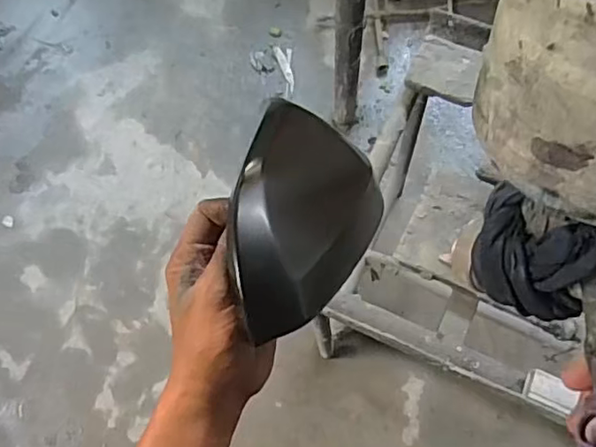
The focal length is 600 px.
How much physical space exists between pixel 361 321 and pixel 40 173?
117.3 centimetres

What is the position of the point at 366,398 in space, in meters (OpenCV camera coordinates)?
(0.161, 0.412, 1.405)

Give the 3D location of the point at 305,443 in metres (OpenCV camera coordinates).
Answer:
(0.017, 0.506, 1.377)

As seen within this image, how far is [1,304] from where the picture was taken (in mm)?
1534

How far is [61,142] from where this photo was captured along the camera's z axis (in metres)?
1.646

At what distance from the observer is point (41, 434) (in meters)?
1.444

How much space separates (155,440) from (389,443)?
1.111 m

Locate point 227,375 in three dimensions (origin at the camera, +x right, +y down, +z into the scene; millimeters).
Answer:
(-44, 96, 376)

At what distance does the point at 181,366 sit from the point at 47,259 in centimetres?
131.3

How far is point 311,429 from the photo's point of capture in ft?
4.547

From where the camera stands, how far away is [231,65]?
167.1 centimetres

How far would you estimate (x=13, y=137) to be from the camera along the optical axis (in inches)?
65.19

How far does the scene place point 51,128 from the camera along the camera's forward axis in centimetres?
166.1

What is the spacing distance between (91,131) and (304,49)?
647 mm

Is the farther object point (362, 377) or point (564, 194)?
point (362, 377)

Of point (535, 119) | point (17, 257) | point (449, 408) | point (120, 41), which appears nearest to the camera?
point (535, 119)

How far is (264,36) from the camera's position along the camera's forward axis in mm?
1703

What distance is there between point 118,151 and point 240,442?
827 mm

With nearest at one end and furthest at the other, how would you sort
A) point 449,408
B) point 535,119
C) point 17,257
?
point 535,119, point 449,408, point 17,257

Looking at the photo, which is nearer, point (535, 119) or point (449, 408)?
point (535, 119)

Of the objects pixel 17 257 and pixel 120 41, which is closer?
pixel 17 257

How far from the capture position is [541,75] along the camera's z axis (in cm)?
16.0

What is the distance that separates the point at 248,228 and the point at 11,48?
1.696 meters
